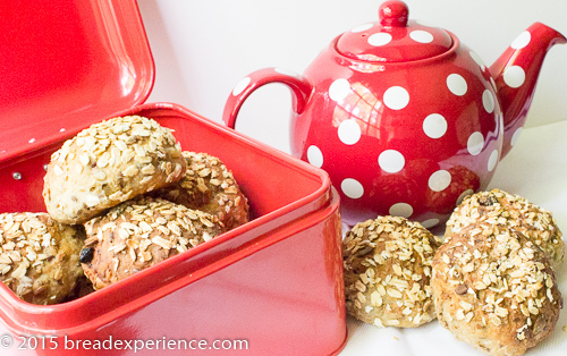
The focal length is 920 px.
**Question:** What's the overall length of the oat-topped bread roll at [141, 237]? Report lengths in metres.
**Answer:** 0.08 metres

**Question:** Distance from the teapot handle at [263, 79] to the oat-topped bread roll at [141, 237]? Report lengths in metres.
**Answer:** 0.18 metres

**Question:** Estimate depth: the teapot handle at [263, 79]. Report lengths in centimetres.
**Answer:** 67 centimetres

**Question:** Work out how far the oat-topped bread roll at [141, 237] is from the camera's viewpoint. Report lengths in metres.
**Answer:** 0.54 metres

